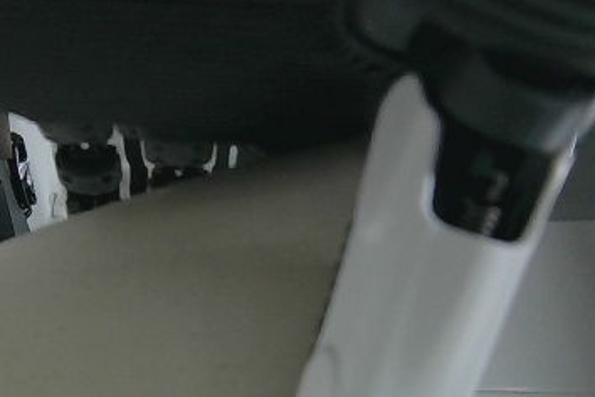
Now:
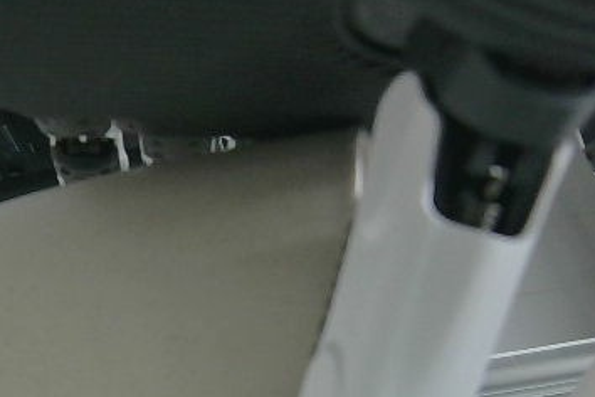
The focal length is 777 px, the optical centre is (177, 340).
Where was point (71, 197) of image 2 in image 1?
moved
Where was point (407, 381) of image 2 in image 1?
moved
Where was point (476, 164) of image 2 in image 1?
on the gripper
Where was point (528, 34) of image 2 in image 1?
on the gripper
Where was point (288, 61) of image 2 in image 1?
on the gripper
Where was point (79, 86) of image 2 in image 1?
on the gripper
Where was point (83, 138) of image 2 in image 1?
on the gripper
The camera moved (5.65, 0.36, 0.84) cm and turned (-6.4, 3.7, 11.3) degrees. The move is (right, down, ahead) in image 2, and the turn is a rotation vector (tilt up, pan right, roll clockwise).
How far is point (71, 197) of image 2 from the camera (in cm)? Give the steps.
In image 1: it moved, so can't triangulate
Estimated depth ≈ 12.9 cm
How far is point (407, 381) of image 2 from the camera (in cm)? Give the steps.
In image 1: it moved, so can't triangulate
Estimated depth ≈ 8.6 cm
